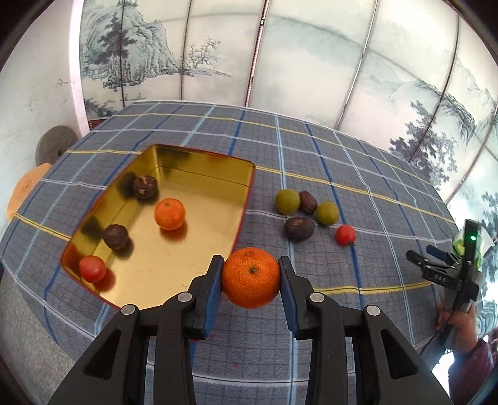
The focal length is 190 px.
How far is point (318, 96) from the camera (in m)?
0.788
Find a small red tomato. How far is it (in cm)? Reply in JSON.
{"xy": [345, 234], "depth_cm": 24.5}
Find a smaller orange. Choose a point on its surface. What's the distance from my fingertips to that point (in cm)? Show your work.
Where the fingertips would meet: at (249, 260), depth ~ 13.1 cm
Smaller orange: at (170, 213), depth ~ 21.3 cm
Forward = object depth - fingertip depth = 21.3 - 13.1 = 8.2 cm
Right of the fingertips ~ -9.4 cm
Down from the fingertips ~ -3.1 cm
Straight-line distance = sqrt(forward**2 + right**2 + down**2) = sqrt(8.2**2 + (-9.4)**2 + (-3.1)**2) = 12.9 cm
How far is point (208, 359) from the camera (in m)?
0.140
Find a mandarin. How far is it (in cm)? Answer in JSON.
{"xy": [251, 277], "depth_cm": 9.6}
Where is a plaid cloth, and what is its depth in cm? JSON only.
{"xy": [311, 174], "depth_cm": 36.6}
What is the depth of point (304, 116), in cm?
88.1
